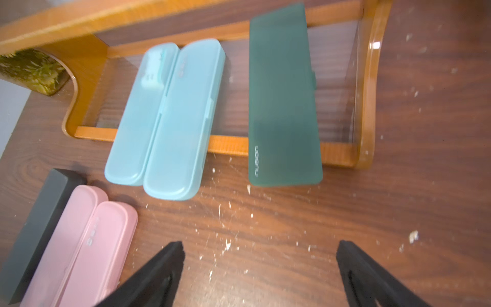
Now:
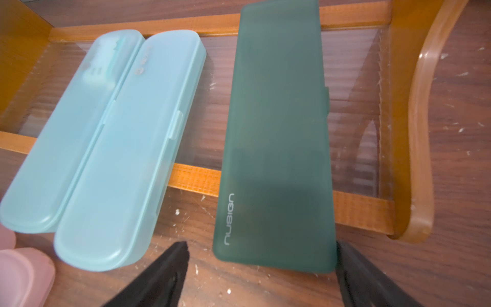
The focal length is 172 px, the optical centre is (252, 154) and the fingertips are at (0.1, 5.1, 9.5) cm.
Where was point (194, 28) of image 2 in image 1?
[215, 36]
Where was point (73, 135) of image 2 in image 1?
[142, 123]
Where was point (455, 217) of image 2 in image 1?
[406, 155]
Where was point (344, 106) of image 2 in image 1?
[331, 84]
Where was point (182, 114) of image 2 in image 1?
[213, 101]
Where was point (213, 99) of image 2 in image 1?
[232, 89]
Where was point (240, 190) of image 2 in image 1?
[262, 143]
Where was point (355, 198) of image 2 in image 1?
[331, 144]
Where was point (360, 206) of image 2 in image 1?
[334, 149]
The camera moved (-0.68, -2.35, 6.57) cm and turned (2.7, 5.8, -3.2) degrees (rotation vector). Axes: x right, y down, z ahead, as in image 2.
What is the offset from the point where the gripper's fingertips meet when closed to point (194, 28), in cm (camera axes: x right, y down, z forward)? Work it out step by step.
In image 1: (215, 36)
Lens distortion: small, but non-square pixels can throw off triangulation
Depth by eye: about 21.3 cm
Right of the camera: about -7.2 cm
Down from the camera: about -14.6 cm
Offset = (right, down, depth) - fingertips = (-7.2, -14.6, 21.3) - (0.1, 5.1, 9.5) = (-7.3, -19.7, 11.8) cm
If I closed now, would that point be between the fingertips? no
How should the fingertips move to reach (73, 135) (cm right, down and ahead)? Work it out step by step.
In image 1: (142, 123)
Lens distortion: small
With the camera's turn undone = (142, 123) rotated by (-2.7, -5.8, 3.2) degrees = (119, 122)
Disparity in x = 119 - 73 = 46 px
Pixels from centre = 119 - 252 = -133 px
Depth = (focal length * move right - pixels from centre * move ahead) / disparity = (172 * (-0.68) - (-133) * 6.57) / 46 = (-116.96 - (-873.81)) / 46 = 756.85 / 46 = 16.5 cm
Right of the camera: about -17.3 cm
Down from the camera: about -1.6 cm
Offset = (right, down, depth) - fingertips = (-17.3, -1.6, 16.5) - (0.1, 5.1, 9.5) = (-17.4, -6.7, 7.0) cm
If I closed now, would that point be between the fingertips? no
